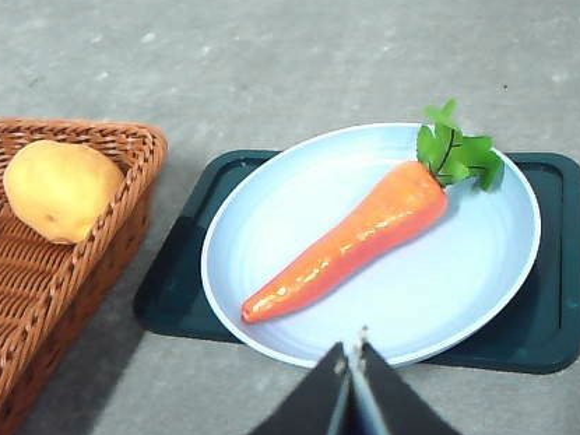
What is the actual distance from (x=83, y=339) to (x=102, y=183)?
97 mm

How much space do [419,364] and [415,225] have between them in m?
0.081

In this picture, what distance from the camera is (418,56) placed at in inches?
20.88

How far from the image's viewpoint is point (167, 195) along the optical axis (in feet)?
1.573

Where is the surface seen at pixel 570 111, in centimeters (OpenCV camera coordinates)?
(20.0, -7.6, 43.7)

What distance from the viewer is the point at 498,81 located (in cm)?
48.1

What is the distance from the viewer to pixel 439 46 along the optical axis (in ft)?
1.749

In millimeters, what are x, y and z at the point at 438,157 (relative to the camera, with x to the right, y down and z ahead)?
(88, -36, 371)

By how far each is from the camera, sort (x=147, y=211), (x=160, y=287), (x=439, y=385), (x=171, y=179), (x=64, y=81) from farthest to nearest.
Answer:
(x=64, y=81)
(x=171, y=179)
(x=147, y=211)
(x=160, y=287)
(x=439, y=385)

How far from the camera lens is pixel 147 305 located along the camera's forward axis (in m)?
0.400

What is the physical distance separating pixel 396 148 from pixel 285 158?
0.075 m

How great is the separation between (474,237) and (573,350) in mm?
91

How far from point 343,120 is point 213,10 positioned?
0.261m

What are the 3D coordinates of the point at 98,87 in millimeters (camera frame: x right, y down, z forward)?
(-178, -122, 619)

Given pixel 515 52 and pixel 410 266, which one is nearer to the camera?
pixel 410 266

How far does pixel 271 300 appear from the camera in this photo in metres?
0.347

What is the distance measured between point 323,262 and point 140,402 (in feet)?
0.421

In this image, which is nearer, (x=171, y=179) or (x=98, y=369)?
(x=98, y=369)

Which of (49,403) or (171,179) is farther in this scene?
(171,179)

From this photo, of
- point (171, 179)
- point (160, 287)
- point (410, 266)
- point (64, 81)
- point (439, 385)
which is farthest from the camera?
point (64, 81)

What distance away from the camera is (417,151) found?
388mm

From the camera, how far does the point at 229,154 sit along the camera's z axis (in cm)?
48.3

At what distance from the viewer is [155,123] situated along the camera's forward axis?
0.552 m
